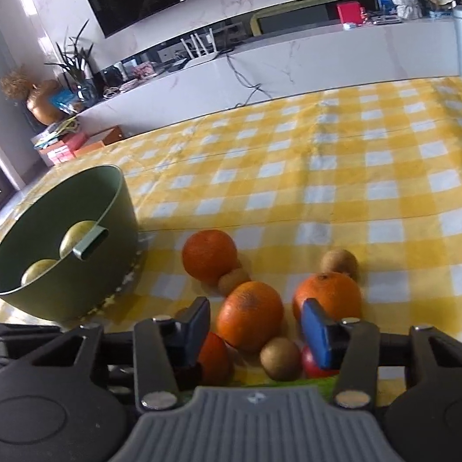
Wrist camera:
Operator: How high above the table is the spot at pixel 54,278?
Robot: about 0.070 metres
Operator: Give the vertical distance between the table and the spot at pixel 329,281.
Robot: about 0.035 metres
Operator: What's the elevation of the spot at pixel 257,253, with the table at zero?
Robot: about 0.000 metres
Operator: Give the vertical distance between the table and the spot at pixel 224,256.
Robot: about 0.026 metres
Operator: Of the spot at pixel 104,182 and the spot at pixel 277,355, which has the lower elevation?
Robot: the spot at pixel 277,355
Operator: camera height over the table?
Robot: about 0.194 metres
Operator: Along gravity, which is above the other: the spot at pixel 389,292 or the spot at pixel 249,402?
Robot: the spot at pixel 249,402
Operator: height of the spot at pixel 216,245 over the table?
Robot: about 0.032 metres
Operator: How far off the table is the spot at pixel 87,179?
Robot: about 0.070 metres
